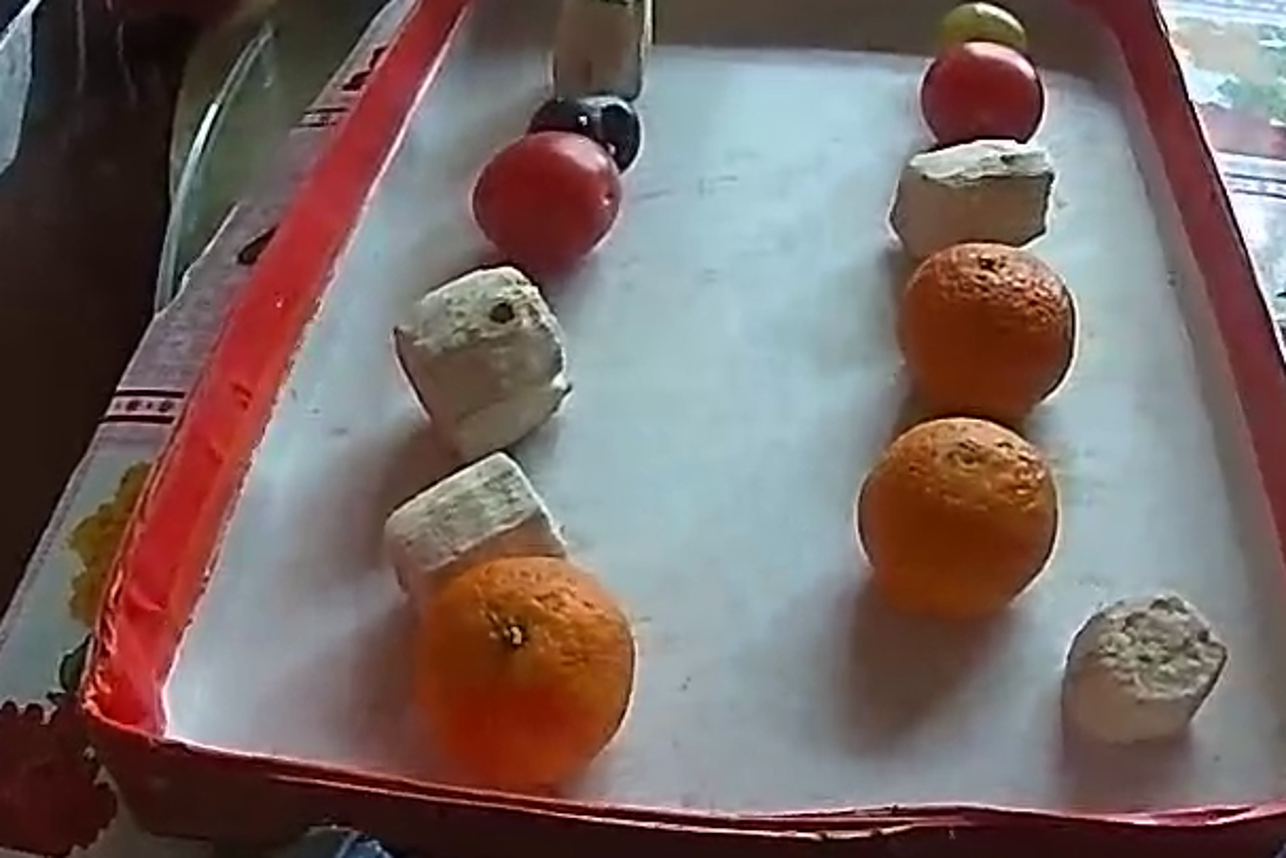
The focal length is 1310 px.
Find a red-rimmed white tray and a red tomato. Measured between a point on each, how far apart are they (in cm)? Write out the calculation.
Red-rimmed white tray: at (808, 731), depth ≈ 21.6 cm
Red tomato: at (549, 195), depth ≈ 28.4 cm
Offset across the image ≈ 12.2 cm
Depth offset = 28.4 - 21.6 = 6.8 cm
Distance = sqrt(offset across the image^2 + depth offset^2) = sqrt(12.2^2 + 6.8^2) = 14.0 cm
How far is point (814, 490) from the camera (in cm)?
25.4
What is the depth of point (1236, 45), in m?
0.398
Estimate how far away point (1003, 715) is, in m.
0.219
